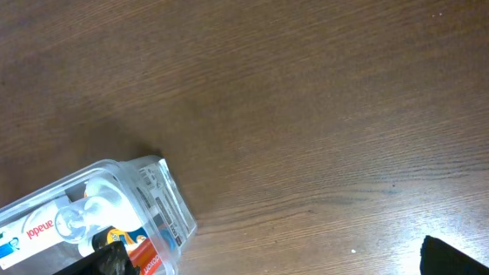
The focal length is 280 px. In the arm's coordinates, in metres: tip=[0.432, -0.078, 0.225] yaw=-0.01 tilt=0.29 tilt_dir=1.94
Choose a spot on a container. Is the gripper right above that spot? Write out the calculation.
Container: pixel (137, 199)
Where the gripper would land: (286, 152)
Error right in the picture ≈ -0.131 m
Error up in the picture ≈ -0.033 m
Picture right, in the arm's axes = (cos(yaw), sin(yaw)) = (cos(-0.01), sin(-0.01)) = (1.000, -0.010)
Picture up, in the arm's axes = (-sin(yaw), cos(yaw)) = (0.010, 1.000)
Move = error right × picture right + error up × picture up = -0.131 × (1.000, -0.010) + (-0.033) × (0.010, 1.000) = (-0.131, -0.032) m
New position = tip + move = (0.432, -0.078) + (-0.131, -0.032) = (0.301, -0.110) m
Distance to move = √((-0.131)² + (-0.032)²) = 0.135 m
Lined up (within 0.02 m)? 0.135 ≥ 0.02, so no
